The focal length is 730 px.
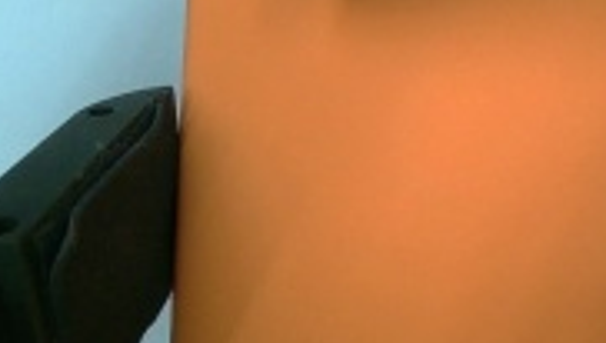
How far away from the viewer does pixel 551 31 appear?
88mm

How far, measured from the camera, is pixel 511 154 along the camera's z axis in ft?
0.276

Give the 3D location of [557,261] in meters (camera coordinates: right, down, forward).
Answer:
(0.029, 0.010, 0.080)

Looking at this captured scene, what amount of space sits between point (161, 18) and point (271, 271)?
0.481 feet

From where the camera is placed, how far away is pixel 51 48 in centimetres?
21.2

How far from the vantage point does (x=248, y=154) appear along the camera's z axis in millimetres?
89

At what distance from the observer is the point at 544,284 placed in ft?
0.262

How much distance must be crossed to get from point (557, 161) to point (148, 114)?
0.160ft

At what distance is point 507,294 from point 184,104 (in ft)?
0.149

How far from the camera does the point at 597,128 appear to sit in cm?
8.3

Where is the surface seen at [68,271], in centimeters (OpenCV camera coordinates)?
(-2.1, 0.9, 7.1)

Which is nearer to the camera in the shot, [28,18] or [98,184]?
[98,184]

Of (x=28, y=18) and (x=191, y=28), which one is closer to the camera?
(x=191, y=28)

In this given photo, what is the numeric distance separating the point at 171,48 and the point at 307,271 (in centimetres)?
14.2

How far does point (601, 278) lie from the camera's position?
3.11 inches

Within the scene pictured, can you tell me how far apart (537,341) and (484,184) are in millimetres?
19

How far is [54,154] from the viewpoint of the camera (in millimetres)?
80

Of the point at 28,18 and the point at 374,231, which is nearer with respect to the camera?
the point at 374,231

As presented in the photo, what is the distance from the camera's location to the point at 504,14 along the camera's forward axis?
89 millimetres

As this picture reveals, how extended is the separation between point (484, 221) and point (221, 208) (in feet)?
0.101

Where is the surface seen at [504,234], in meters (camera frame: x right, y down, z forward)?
(0.023, 0.007, 0.082)
